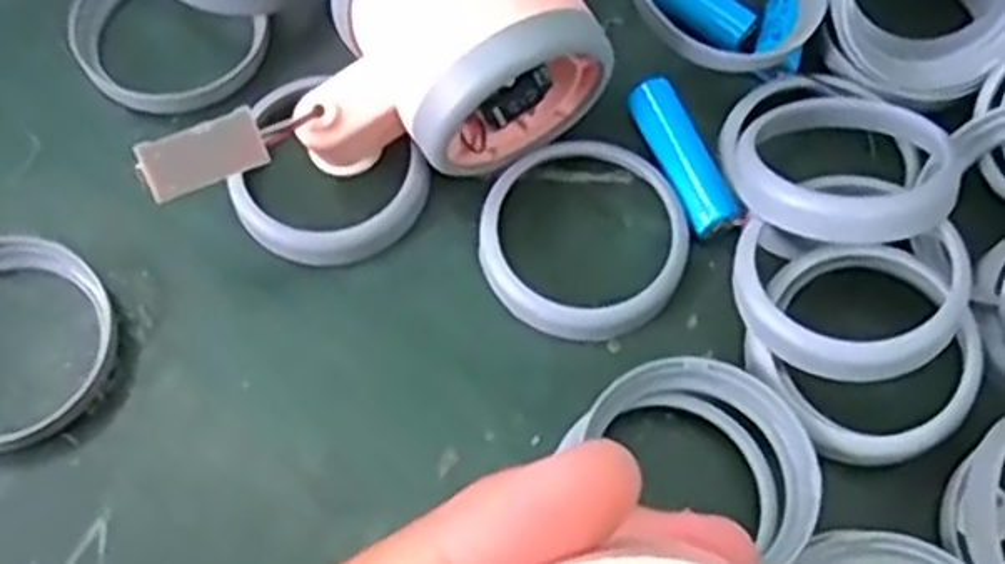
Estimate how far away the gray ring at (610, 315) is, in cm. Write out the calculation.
Edges: (478, 238), (690, 238)
Physical size ≈ 6.0 cm
Apparent size = 690 - 478 = 212 px
Focal length ≈ 1060 px
Distance = focal length * physical size / apparent size = 1060 * 6.0 / 212 = 30.0 cm
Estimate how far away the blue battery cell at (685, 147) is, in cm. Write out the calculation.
Edges: (641, 81), (723, 228)
Physical size ≈ 4.8 cm
Apparent size = sqrt((723 - 641)^2 + (228 - 81)^2) = 168 px
Distance = focal length * physical size / apparent size = 1060 * 4.8 / 168 = 30.3 cm
